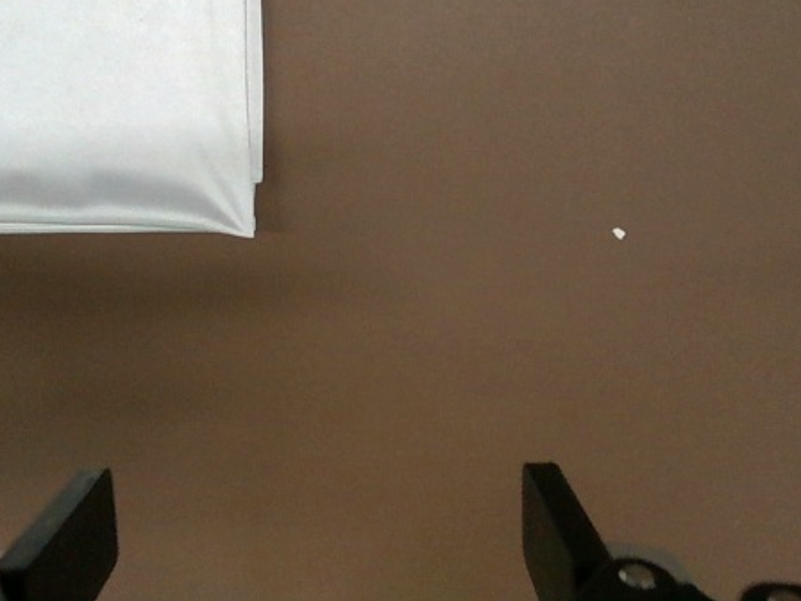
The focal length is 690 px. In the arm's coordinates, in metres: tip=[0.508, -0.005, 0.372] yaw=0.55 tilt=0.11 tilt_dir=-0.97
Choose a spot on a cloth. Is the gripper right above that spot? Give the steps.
Cloth: pixel (27, 54)
Spot straight below the gripper: (344, 189)
Error right in the image ≈ -0.225 m
Error up in the image ≈ 0.103 m
Image right, in the arm's axes = (cos(yaw), sin(yaw)) = (cos(0.55), sin(0.55)) = (0.853, 0.523)
Image up, in the arm's axes = (-sin(yaw), cos(yaw)) = (-0.523, 0.853)
Move = error right · image right + error up · image up = -0.225 · (0.853, 0.523) + 0.103 · (-0.523, 0.853) = (-0.246, -0.030) m
Target = tip + move = (0.508, -0.005) + (-0.246, -0.030) = (0.262, -0.035) m
Length of the move = √((-0.246)² + (-0.030)²) = 0.248 m
Lined up (within 0.02 m)? 0.248 ≥ 0.02, so no
